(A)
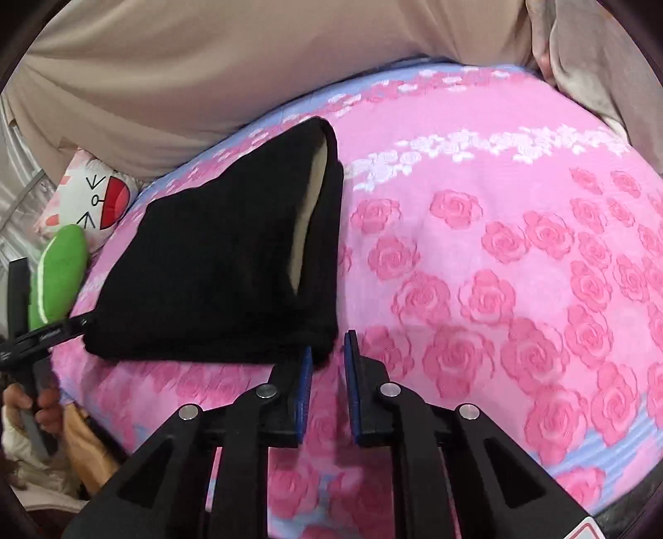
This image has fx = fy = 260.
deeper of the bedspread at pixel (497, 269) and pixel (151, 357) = Pixel (151, 357).
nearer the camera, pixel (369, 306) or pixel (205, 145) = Pixel (369, 306).
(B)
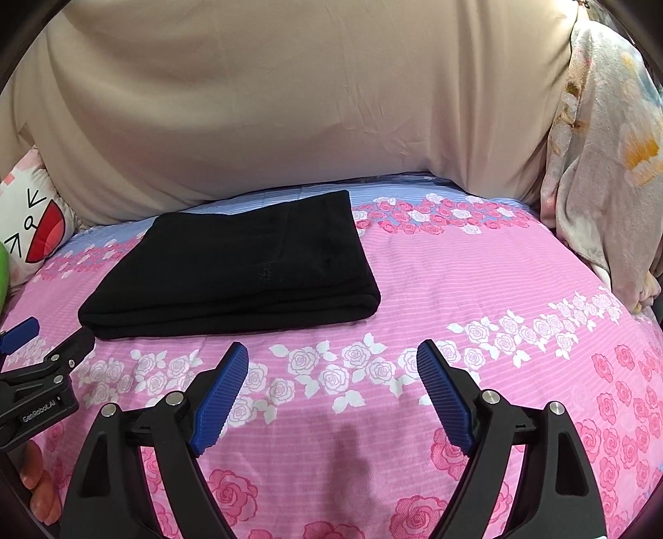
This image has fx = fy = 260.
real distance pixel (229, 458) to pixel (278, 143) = 402mm.
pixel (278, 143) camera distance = 360mm.
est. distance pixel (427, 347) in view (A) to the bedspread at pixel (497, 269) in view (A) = 58mm.
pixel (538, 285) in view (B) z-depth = 236mm.
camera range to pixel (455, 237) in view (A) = 141mm.
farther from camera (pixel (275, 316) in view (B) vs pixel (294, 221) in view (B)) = Pixel (294, 221) in view (B).
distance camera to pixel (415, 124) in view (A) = 244mm.
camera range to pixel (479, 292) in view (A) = 116mm.
